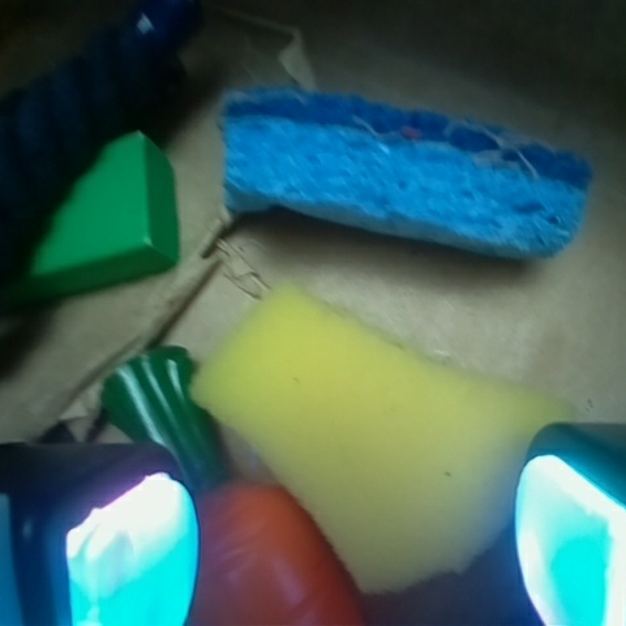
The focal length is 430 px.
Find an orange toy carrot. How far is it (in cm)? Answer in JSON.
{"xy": [266, 562], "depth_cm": 7.1}
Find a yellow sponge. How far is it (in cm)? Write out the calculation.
Position in the image: (364, 438)
Opposite edges: (218, 344), (506, 522)
Size in pixels = sqrt((506 - 218)**2 + (522 - 344)**2) = 339 px
Actual size ~ 5.5 cm
Distance = focal length * actual size / size in pixels = 430 * 5.5 / 339 = 7.0 cm
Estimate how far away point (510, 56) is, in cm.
9.6
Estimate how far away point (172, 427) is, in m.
0.083
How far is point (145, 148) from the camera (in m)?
0.094
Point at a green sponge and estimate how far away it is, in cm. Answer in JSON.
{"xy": [110, 224], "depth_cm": 9.1}
